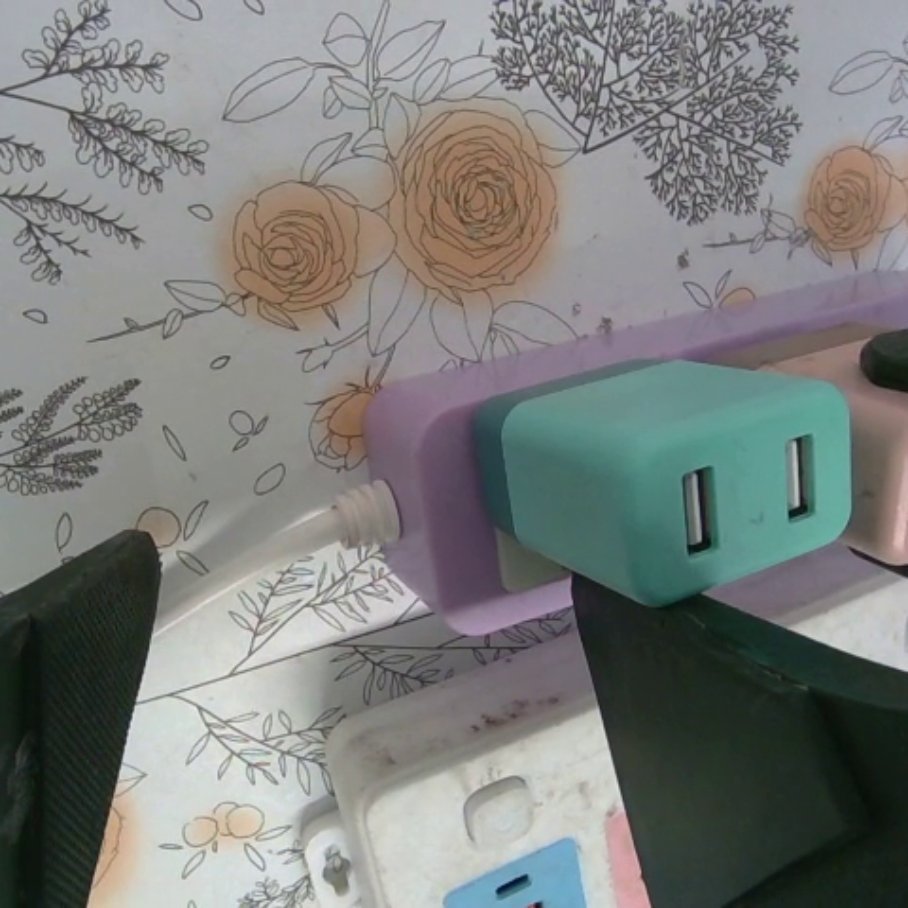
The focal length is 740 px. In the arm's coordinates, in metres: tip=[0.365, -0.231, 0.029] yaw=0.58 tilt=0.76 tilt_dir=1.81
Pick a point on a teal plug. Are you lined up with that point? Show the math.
Teal plug: at (664, 479)
Spot straight below the gripper: (344, 533)
Gap right in the image ≈ 0.024 m
Gap up in the image ≈ 0.025 m
Image right, in the arm's axes = (cos(yaw), sin(yaw)) = (cos(0.58), sin(0.58)) = (0.836, 0.548)
Image up, in the arm's axes = (-sin(yaw), cos(yaw)) = (-0.548, 0.836)
Move = gap right · image right + gap up · image up = 0.024 · (0.836, 0.548) + 0.025 · (-0.548, 0.836) = (0.006, 0.034) m
New position = tip + move = (0.365, -0.231) + (0.006, 0.034) = (0.371, -0.197) m
Length of the move = √(0.006² + 0.034²) = 0.035 m
Lined up (within 0.02 m)? 0.035 ≥ 0.02, so no
